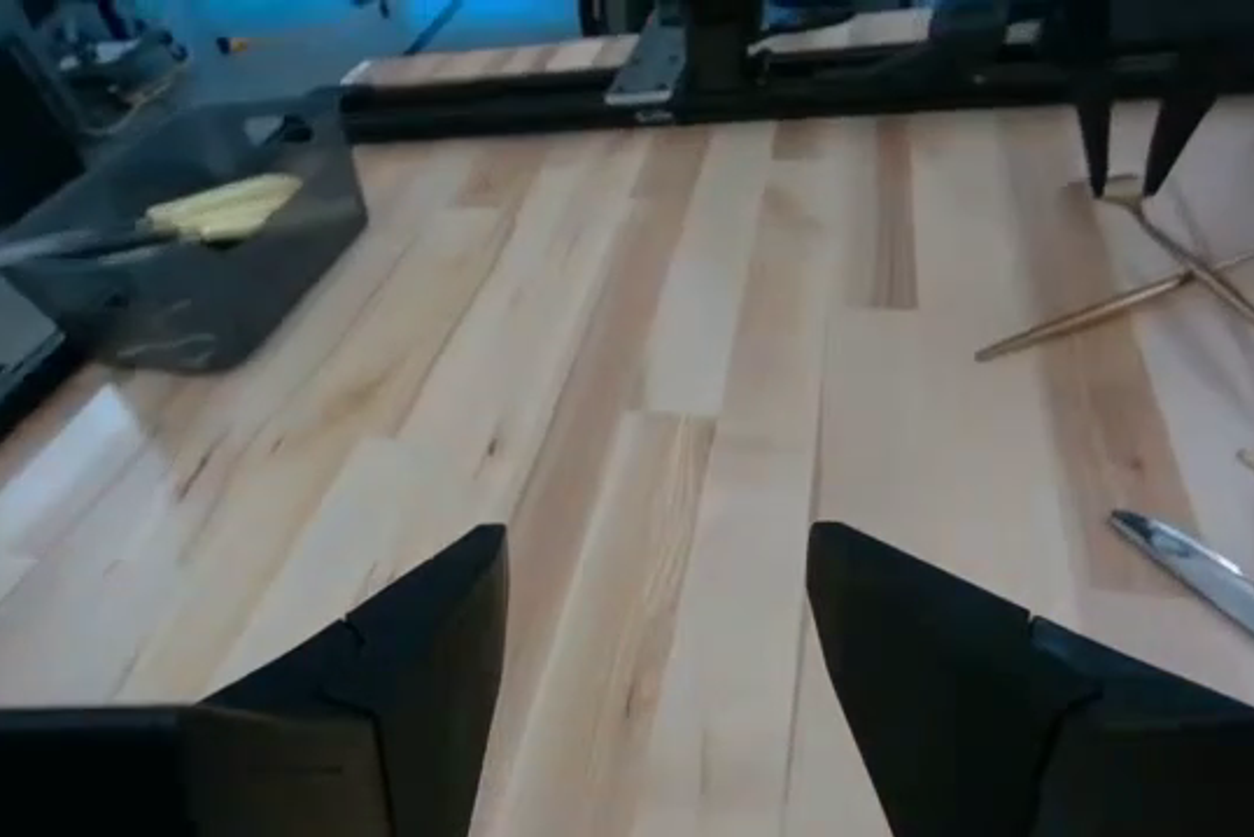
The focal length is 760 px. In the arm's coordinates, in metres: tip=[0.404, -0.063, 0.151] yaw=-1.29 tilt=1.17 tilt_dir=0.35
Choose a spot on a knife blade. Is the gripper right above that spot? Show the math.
Knife blade: at (1213, 586)
Going straight down, the gripper lands: below the picture
Error right in the picture ~ 0.177 m
Error up in the picture ~ 0.079 m
Picture right, in the arm's axes = (cos(yaw), sin(yaw)) = (cos(-1.29), sin(-1.29)) = (0.277, -0.961)
Picture up, in the arm's axes = (-sin(yaw), cos(yaw)) = (0.961, 0.277)
Move = error right * picture right + error up * picture up = 0.177 * (0.277, -0.961) + 0.079 * (0.961, 0.277) = (0.125, -0.148) m
New position = tip + move = (0.404, -0.063) + (0.125, -0.148) = (0.529, -0.211) m
Distance to move = sqrt(0.125**2 + (-0.148)**2) = 0.194 m
Lined up (within 0.02 m)? 0.194 >= 0.02, so no
